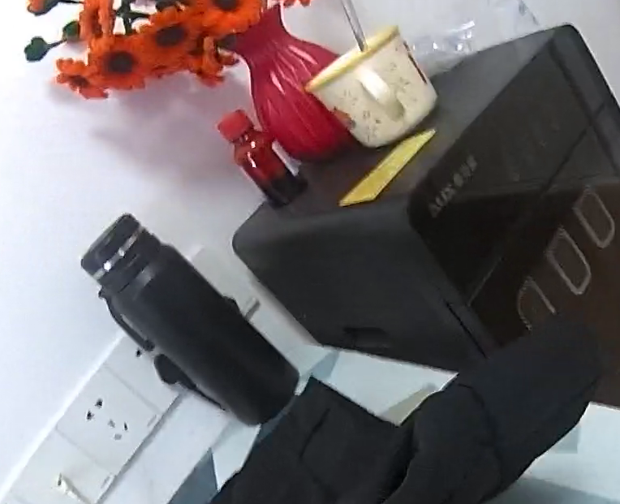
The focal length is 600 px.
Prompt: Range to pixel x=162, y=26? Tell me briefly.
Response: 0.510 m from the camera.

Prompt: Range to pixel x=244, y=256? Tell me briefly.
Response: 0.641 m from the camera.

Prompt: Range to pixel x=583, y=304? Tell me briefly.
Response: 0.522 m from the camera.

Prompt: Range to pixel x=48, y=491? Tell me briefly.
Response: 0.568 m from the camera.

Prompt: Range to pixel x=150, y=161? Tell me briefly.
Response: 0.656 m from the camera.

Prompt: Range to pixel x=31, y=218? Tell me briefly.
Response: 0.592 m from the camera.

Prompt: How far from pixel x=583, y=304 is pixel x=31, y=218? Tell me briefly.
Response: Looks like 0.550 m.

